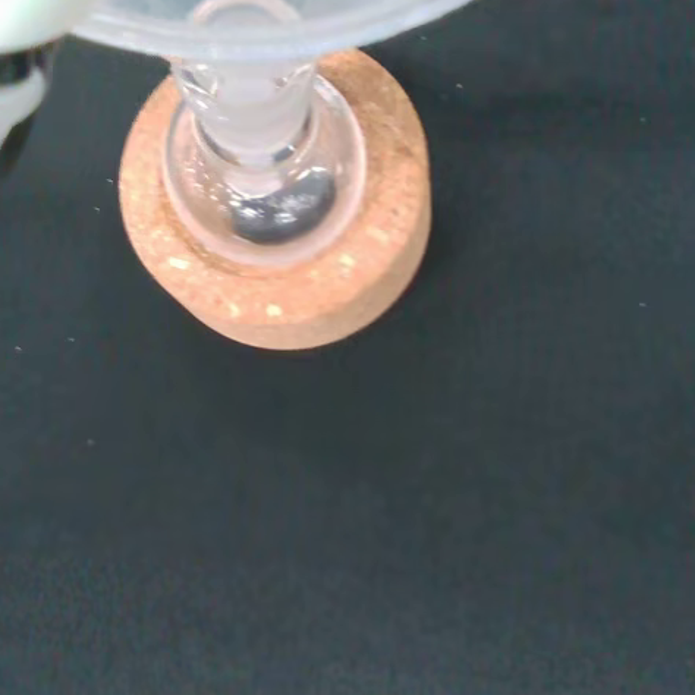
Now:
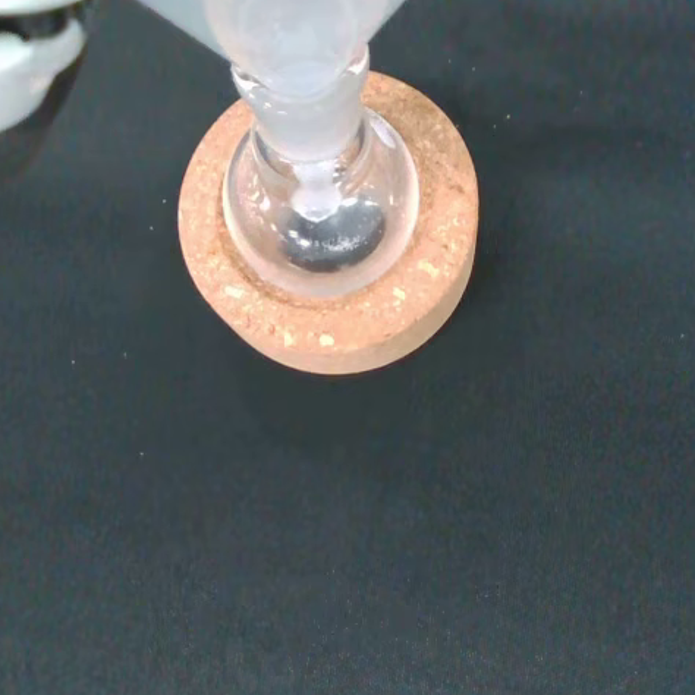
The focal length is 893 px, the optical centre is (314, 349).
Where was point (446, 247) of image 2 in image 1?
[395, 211]
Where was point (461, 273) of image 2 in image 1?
[411, 237]
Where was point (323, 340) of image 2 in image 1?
[270, 311]
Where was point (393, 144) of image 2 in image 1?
[339, 108]
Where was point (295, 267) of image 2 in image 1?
[240, 239]
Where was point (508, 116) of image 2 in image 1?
[462, 80]
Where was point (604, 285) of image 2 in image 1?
[566, 251]
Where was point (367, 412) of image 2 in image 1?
[323, 391]
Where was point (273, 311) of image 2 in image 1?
[219, 282]
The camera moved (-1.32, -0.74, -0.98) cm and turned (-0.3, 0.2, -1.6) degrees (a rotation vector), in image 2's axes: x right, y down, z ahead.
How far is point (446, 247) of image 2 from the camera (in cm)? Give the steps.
Match in image 1: (395, 211)
Lens distortion: small
Corrected for the turn = (395, 211) rotated by (0.3, -0.2, 1.6) degrees = (396, 209)
Disparity in x = 396 - 446 = -50 px
Pixels from centre = 396 - 314 = 82 px
Depth = (focal length · move right - pixels from centre · move ahead) / disparity = (893 · (-1.32) - 82 · (-0.98)) / (-50) = (-1178.76 - (-80.36)) / (-50) = -1098.4 / (-50) = 22.0 cm
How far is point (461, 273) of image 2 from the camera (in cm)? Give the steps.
Match in image 1: (411, 237)
Lens distortion: small
Corrected for the turn = (411, 237) rotated by (0.3, -0.2, 1.6) degrees = (411, 235)
Disparity in x = 411 - 461 = -50 px
Pixels from centre = 411 - 314 = 97 px
Depth = (focal length · move right - pixels from centre · move ahead) / disparity = (893 · (-1.32) - 97 · (-0.98)) / (-50) = (-1178.76 - (-95.06)) / (-50) = -1083.7 / (-50) = 21.7 cm
